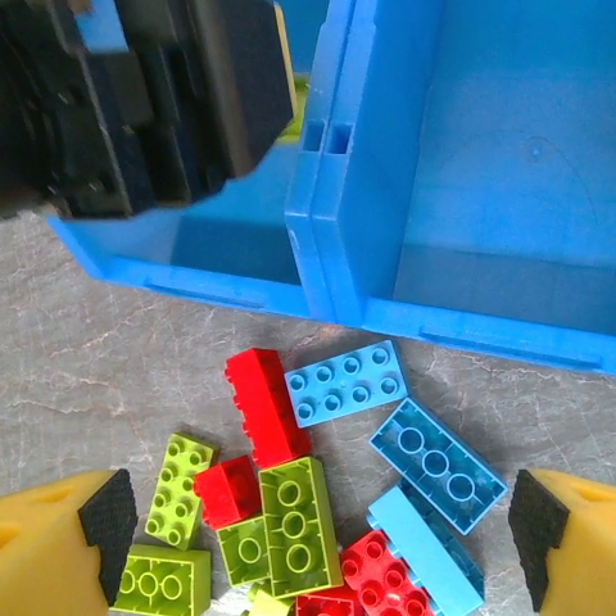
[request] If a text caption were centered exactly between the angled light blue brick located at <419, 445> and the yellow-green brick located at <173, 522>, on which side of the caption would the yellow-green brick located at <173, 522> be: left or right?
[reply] left
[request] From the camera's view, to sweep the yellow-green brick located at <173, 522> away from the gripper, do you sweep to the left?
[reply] yes
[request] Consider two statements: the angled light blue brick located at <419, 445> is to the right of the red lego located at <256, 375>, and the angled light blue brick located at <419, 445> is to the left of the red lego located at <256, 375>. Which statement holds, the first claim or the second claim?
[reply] the first claim
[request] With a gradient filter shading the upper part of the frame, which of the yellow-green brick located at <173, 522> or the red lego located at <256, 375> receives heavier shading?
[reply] the red lego
